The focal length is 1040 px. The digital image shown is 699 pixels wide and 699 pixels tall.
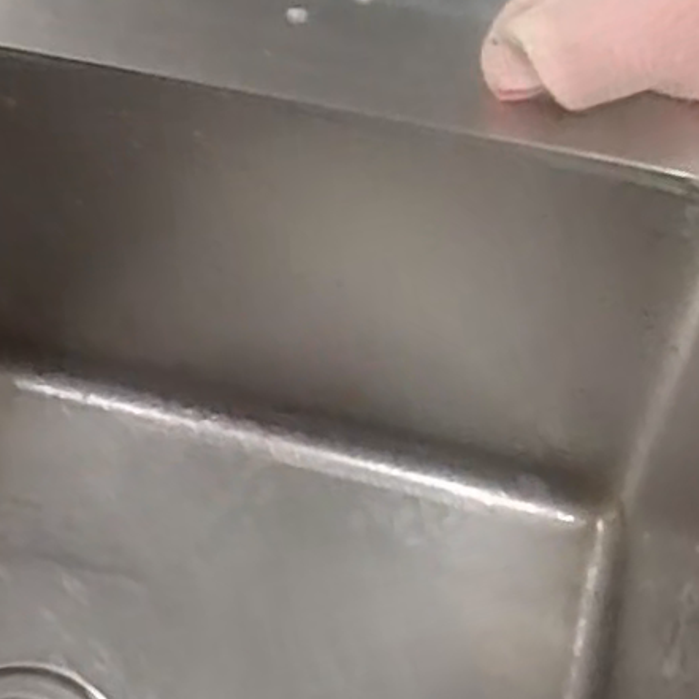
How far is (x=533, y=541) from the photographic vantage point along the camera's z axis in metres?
0.51

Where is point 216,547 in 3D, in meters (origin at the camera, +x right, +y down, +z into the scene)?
(-0.067, 0.100, 0.525)

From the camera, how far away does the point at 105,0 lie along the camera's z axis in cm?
37.2

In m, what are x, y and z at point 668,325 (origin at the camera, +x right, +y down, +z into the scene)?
(0.116, -0.009, 0.374)

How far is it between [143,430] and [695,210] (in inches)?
12.94

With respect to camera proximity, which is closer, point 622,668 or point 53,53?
point 53,53

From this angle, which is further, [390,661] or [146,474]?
[146,474]

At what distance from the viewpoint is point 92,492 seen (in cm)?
54.2

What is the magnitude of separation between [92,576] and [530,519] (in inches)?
8.64

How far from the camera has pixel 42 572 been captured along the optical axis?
524 mm

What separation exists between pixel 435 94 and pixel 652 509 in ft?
0.78

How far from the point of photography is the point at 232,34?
358mm

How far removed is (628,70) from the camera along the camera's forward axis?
0.31m

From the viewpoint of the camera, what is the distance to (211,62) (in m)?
0.35

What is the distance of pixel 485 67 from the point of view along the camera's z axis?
32.7cm

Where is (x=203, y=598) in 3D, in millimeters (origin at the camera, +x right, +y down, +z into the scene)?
(-72, 123, 515)

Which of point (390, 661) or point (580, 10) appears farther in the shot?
point (390, 661)

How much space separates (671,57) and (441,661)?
29.9cm

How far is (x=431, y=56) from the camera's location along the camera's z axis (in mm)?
348

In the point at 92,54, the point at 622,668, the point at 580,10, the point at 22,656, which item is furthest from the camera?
the point at 22,656

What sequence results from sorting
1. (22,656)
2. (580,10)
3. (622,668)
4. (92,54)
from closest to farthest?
(580,10) < (92,54) < (622,668) < (22,656)

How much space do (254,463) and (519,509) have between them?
5.40 inches

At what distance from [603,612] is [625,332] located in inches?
6.23
